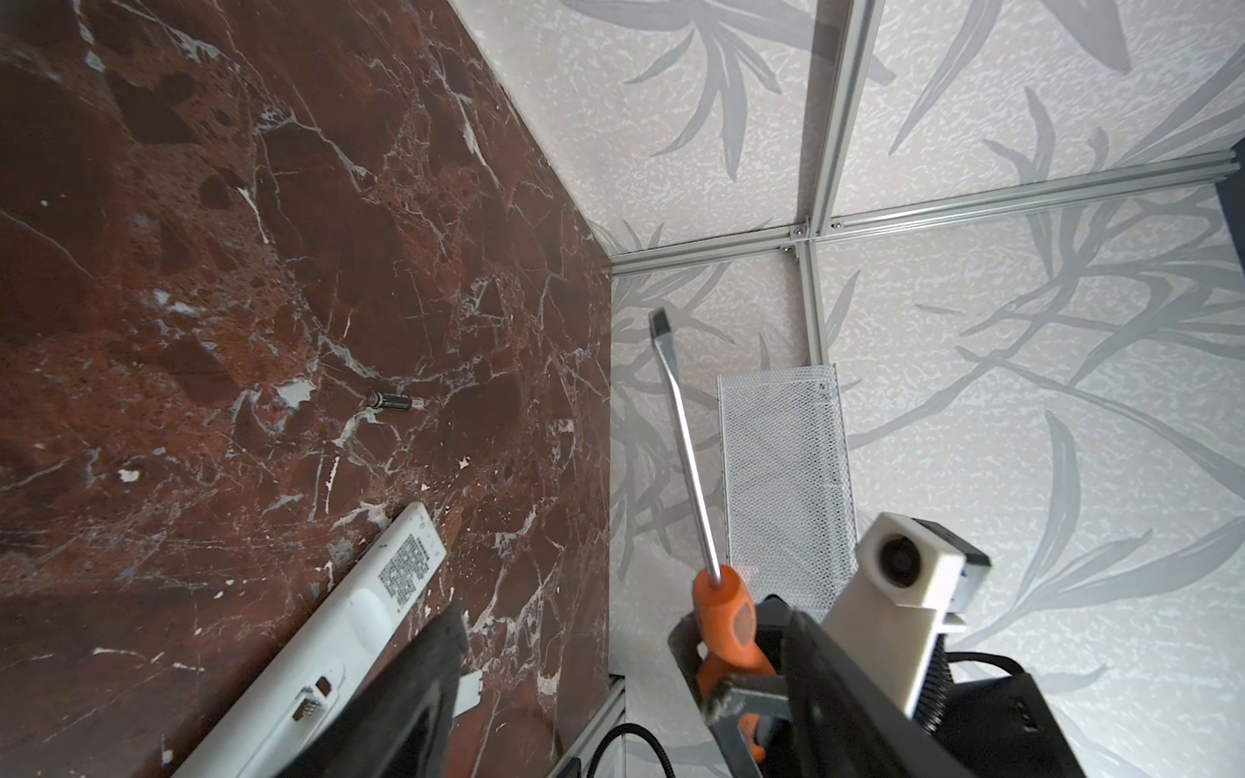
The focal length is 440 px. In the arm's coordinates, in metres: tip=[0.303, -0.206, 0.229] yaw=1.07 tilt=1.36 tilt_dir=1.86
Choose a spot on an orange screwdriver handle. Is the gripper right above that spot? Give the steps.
Orange screwdriver handle: at (723, 606)
Spot straight below the gripper: (15, 604)
Error right in the image ~ 0.070 m
Error up in the image ~ -0.003 m
Image right, in the arm's axes = (cos(yaw), sin(yaw)) = (cos(1.07), sin(1.07)) = (0.480, 0.877)
Image up, in the arm's axes = (-sin(yaw), cos(yaw)) = (-0.877, 0.480)
Move = error right * image right + error up * image up = 0.070 * (0.480, 0.877) + (-0.003) * (-0.877, 0.480) = (0.036, 0.060) m
Goal = tip + move = (0.303, -0.206) + (0.036, 0.060) = (0.339, -0.146) m
Length of the move = sqrt(0.036**2 + 0.060**2) = 0.070 m
Lined up (within 0.02 m)? 0.070 >= 0.02, so no
